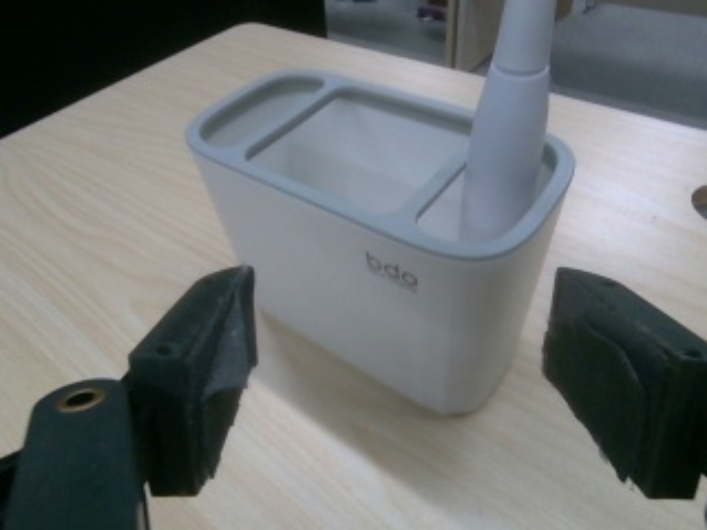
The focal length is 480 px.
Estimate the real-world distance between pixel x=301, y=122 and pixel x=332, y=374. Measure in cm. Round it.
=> 12 centimetres.
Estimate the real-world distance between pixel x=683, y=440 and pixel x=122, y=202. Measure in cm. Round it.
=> 37 centimetres.
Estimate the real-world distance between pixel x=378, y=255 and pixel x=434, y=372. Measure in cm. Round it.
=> 6 centimetres.
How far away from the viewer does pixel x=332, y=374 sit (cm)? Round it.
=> 25 centimetres.
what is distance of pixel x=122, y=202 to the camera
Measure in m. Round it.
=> 0.36 metres.
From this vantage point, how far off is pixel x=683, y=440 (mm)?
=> 68 millimetres.
